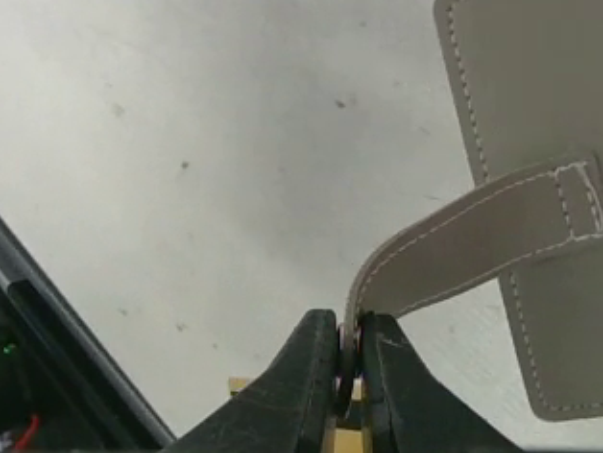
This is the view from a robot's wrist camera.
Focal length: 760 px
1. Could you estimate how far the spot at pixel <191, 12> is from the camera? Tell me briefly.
The spot at pixel <191, 12> appears at a camera distance of 12.0 inches.
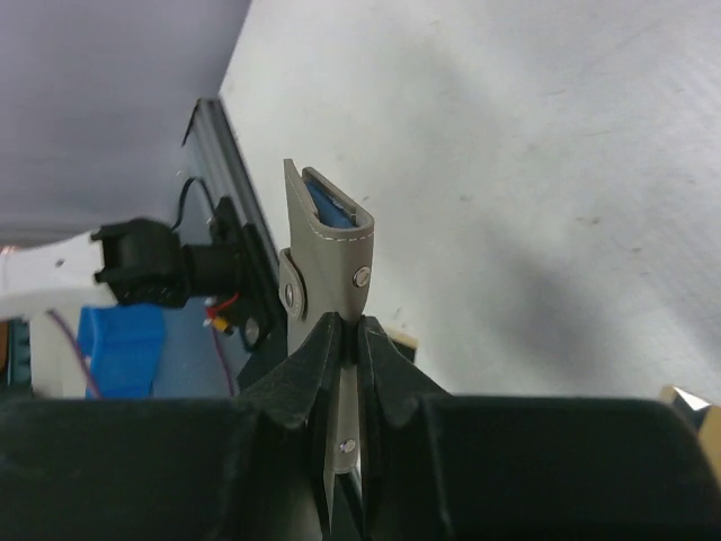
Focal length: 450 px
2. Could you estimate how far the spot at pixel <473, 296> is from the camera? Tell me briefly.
The spot at pixel <473, 296> appears at a camera distance of 10.9 inches.
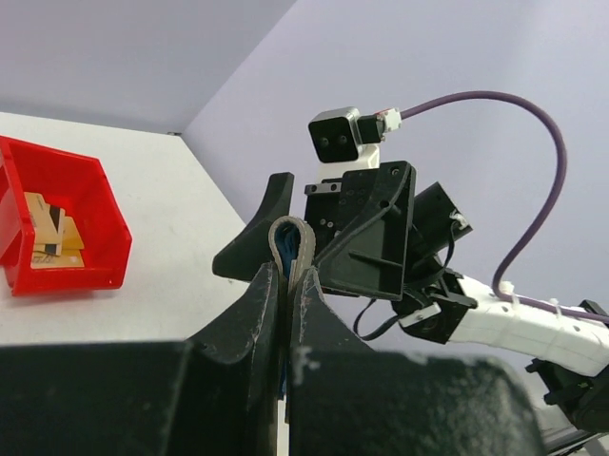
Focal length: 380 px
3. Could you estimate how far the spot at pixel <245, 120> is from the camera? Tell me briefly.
The spot at pixel <245, 120> appears at a camera distance of 34.6 inches.
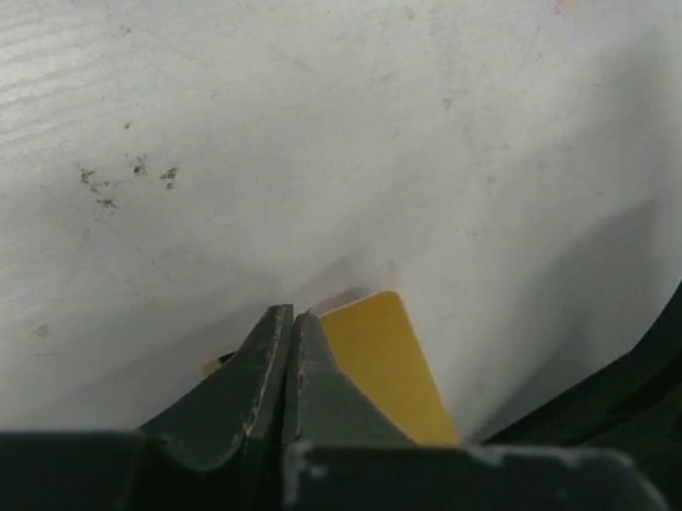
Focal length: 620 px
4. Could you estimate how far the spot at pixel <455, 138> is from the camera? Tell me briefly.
The spot at pixel <455, 138> appears at a camera distance of 7.1 inches.
